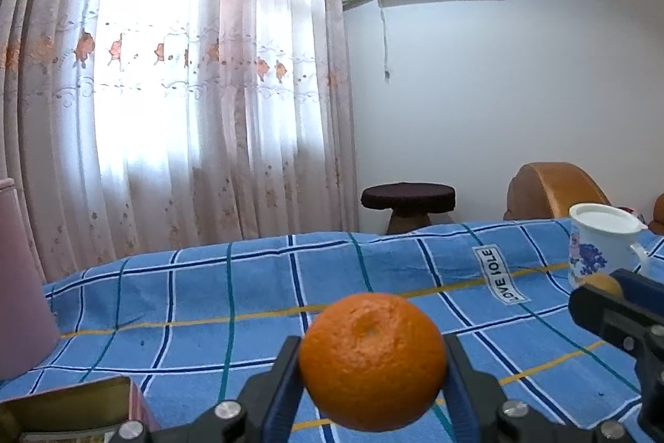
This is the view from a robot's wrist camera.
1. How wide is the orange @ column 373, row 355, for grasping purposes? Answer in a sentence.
The orange @ column 373, row 355 is approximately 0.045 metres in width.
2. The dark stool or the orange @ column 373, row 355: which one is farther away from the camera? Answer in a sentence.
Comparing how far the dark stool and the orange @ column 373, row 355 are from the camera, the farther is the dark stool.
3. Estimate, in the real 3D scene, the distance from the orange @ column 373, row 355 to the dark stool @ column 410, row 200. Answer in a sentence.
The direct distance between the orange @ column 373, row 355 and the dark stool @ column 410, row 200 works out to 1.969 metres.
